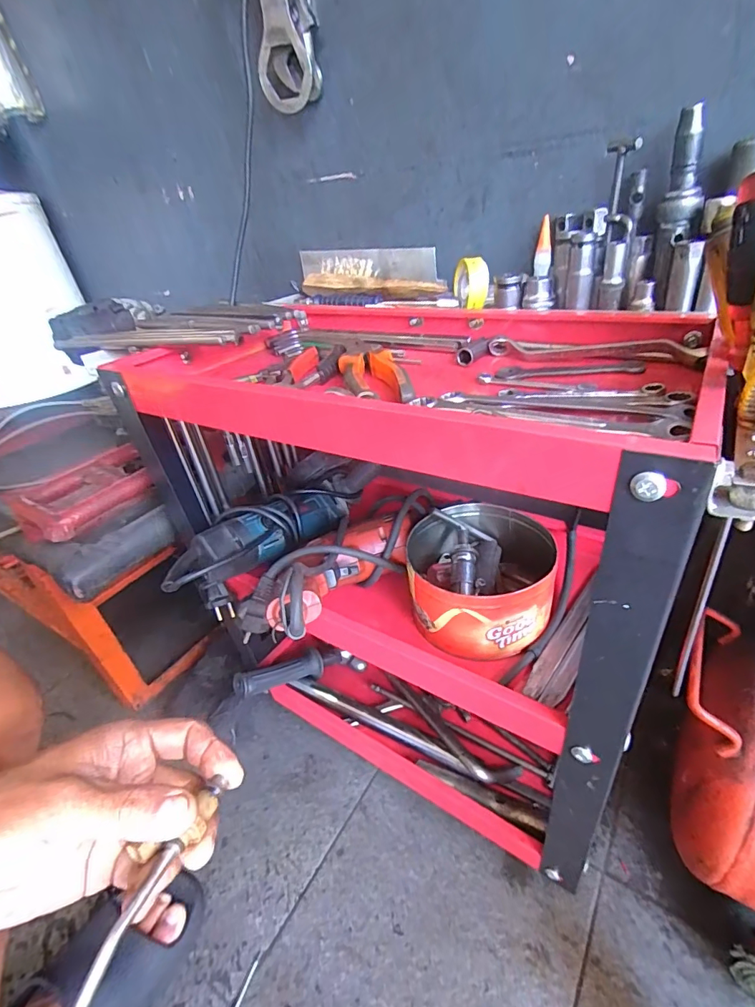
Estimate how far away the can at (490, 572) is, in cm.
48.0
